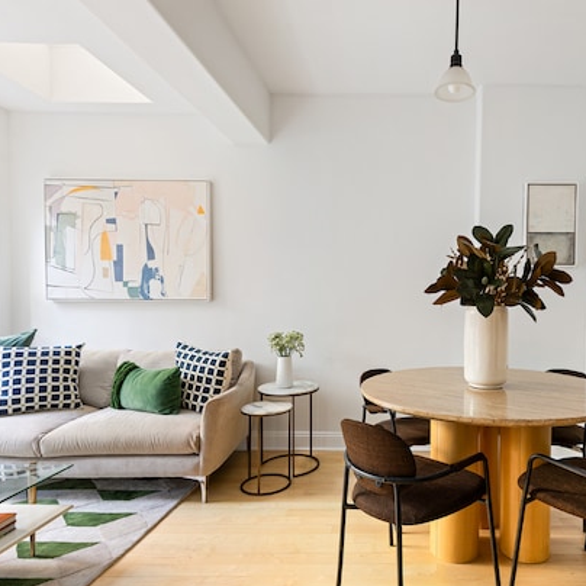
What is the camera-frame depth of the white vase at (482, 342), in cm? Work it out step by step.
Edges: (494, 306), (494, 389)
Physical size across the view ~ 37.8 cm
Size in pixels = 389 - 306 = 83 px
Focal length ~ 440 px
Depth = focal length * physical size / size in pixels = 440 * 37.8 / 83 = 200.4 cm
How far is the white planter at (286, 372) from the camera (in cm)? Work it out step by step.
Edges: (284, 355), (284, 388)
Physical size across the view ~ 22.7 cm
Size in pixels = 388 - 355 = 33 px
Depth = focal length * physical size / size in pixels = 440 * 22.7 / 33 = 302.7 cm
